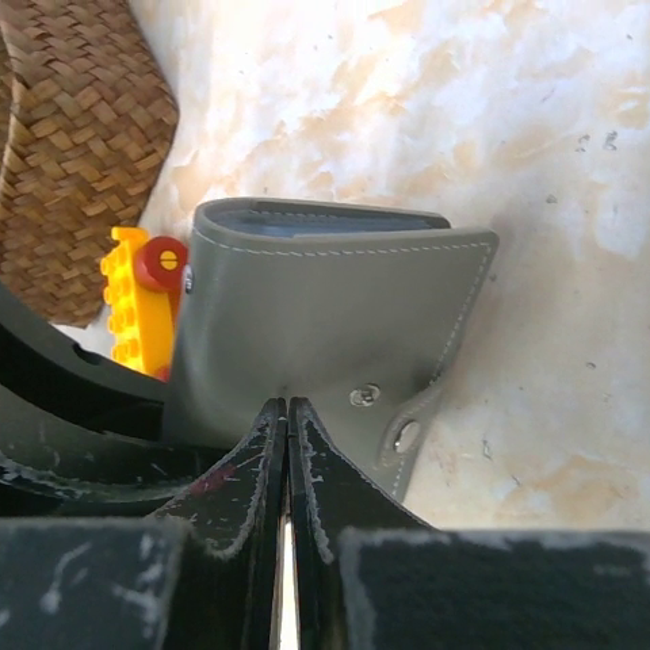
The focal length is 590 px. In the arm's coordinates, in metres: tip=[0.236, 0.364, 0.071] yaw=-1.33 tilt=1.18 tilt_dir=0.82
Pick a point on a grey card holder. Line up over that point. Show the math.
Grey card holder: pixel (335, 287)
Going straight down, the gripper lands at: (289, 409)
Gap right in the picture ≈ 0.020 m
Gap up in the picture ≈ 0.030 m
Picture right, in the arm's axes = (cos(yaw), sin(yaw)) = (cos(-1.33), sin(-1.33)) = (0.238, -0.971)
Picture up, in the arm's axes = (-sin(yaw), cos(yaw)) = (0.971, 0.238)
Move = gap right × picture right + gap up × picture up = 0.020 × (0.238, -0.971) + 0.030 × (0.971, 0.238) = (0.034, -0.012) m
New position = tip + move = (0.236, 0.364) + (0.034, -0.012) = (0.270, 0.352) m
Distance to move = √(0.034² + (-0.012)²) = 0.036 m
Lined up before moving (within 0.02 m)? 0.036 ≥ 0.02, so no
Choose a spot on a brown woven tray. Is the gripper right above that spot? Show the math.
Brown woven tray: pixel (44, 64)
Going straight down, the gripper lands at: (289, 409)
Gap right in the picture ≈ -0.164 m
Gap up in the picture ≈ 0.144 m
Picture right, in the arm's axes = (cos(yaw), sin(yaw)) = (cos(-1.33), sin(-1.33)) = (0.238, -0.971)
Picture up, in the arm's axes = (-sin(yaw), cos(yaw)) = (0.971, 0.238)
Move = gap right × picture right + gap up × picture up = -0.164 × (0.238, -0.971) + 0.144 × (0.971, 0.238) = (0.101, 0.194) m
New position = tip + move = (0.236, 0.364) + (0.101, 0.194) = (0.337, 0.558) m
Distance to move = √(0.101² + 0.194²) = 0.219 m
Lined up (within 0.02 m)? 0.219 ≥ 0.02, so no
